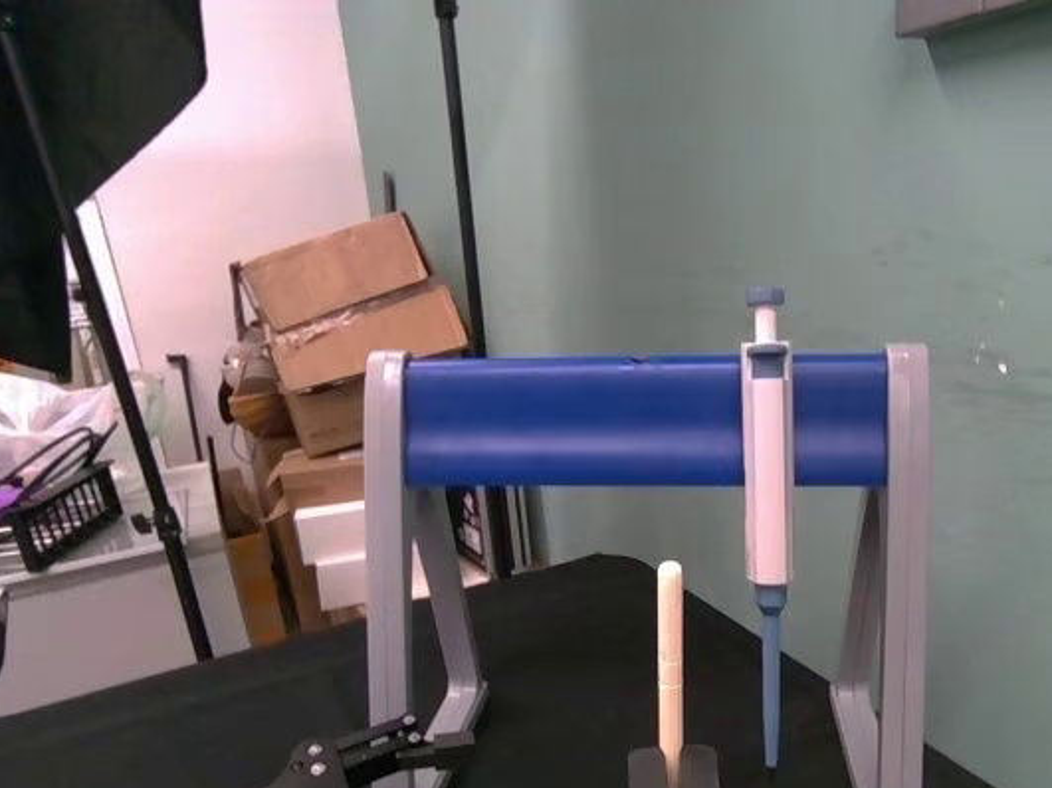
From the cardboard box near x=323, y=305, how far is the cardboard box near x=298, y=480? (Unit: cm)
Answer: about 37 cm
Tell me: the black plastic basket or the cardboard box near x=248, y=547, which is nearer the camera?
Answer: the black plastic basket
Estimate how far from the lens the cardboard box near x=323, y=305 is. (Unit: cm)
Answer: about 161 cm
